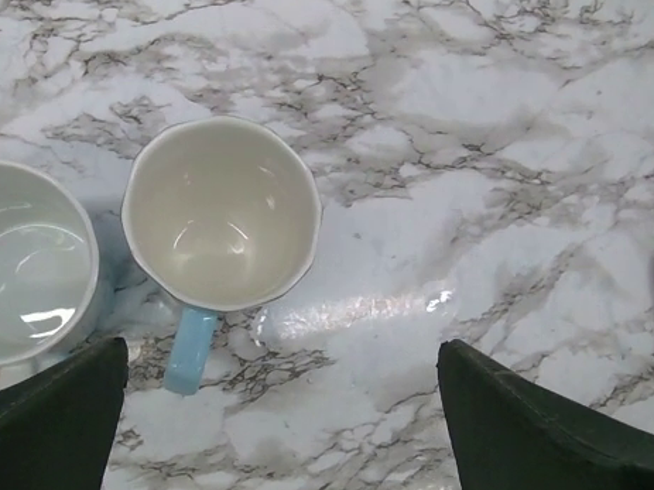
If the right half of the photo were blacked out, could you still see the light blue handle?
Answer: Yes.
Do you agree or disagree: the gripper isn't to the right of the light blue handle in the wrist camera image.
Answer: Disagree.
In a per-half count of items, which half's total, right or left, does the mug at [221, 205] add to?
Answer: Left.
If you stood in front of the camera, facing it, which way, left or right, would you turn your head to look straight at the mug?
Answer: Right.
